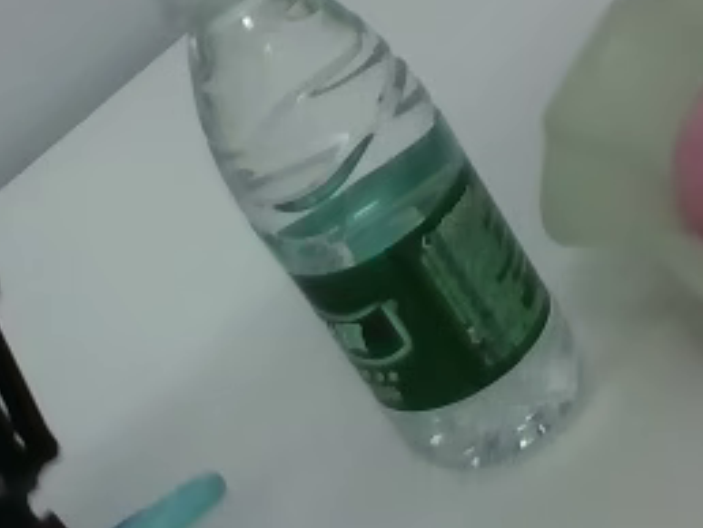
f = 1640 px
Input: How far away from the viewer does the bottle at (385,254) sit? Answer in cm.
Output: about 43.2cm
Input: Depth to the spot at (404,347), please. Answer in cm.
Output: about 44.7cm
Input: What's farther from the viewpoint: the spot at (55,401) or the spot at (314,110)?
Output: the spot at (55,401)
